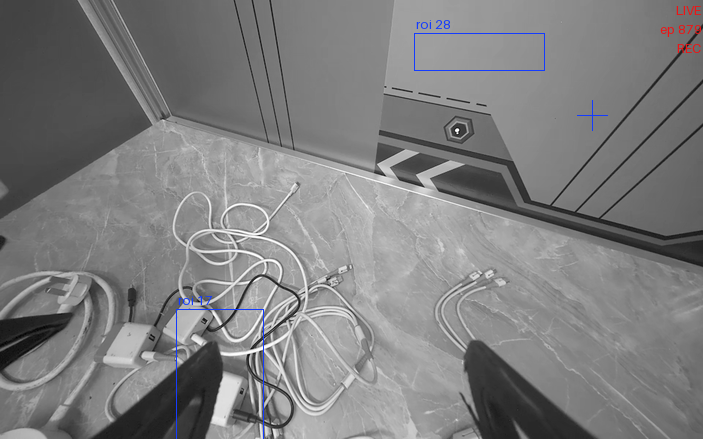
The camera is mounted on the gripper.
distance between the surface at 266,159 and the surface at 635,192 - 632 millimetres
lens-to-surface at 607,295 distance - 346 millimetres
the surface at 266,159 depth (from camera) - 536 millimetres
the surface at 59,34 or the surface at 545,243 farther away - the surface at 59,34
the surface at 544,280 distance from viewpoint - 360 millimetres
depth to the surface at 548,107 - 343 millimetres
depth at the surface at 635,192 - 371 millimetres
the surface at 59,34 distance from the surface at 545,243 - 959 millimetres
